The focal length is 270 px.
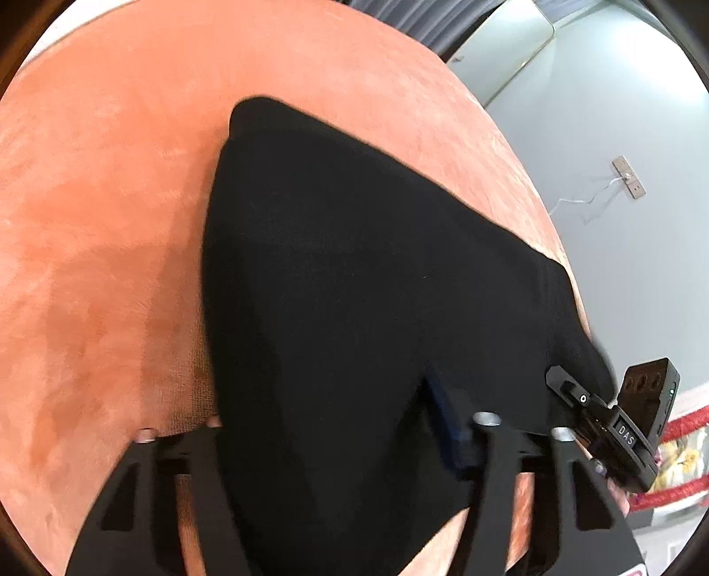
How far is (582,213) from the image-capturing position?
1081mm

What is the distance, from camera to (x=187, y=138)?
131 millimetres

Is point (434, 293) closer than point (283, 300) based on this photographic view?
No

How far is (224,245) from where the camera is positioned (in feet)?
0.34

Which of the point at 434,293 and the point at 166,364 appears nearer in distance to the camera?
the point at 166,364

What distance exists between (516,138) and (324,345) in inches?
80.66

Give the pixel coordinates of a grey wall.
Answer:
(621, 133)

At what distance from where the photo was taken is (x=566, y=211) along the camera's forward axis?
1.17 m

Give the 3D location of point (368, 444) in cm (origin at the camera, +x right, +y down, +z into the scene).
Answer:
(0.5, 5.8, 9.9)

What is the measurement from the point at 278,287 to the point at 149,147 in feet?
0.43

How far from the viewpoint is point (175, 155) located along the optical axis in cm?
12.3

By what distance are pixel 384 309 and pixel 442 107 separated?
50.2cm

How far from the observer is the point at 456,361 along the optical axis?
0.14 m

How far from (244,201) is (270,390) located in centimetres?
8.4

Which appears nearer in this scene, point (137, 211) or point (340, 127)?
point (137, 211)

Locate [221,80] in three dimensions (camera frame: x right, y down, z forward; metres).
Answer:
(-0.119, -0.193, 0.166)

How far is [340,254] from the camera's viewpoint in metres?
0.13

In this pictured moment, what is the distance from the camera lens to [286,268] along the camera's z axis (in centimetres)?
11.1

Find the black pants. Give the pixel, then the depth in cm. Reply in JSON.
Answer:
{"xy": [355, 284], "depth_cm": 12.6}
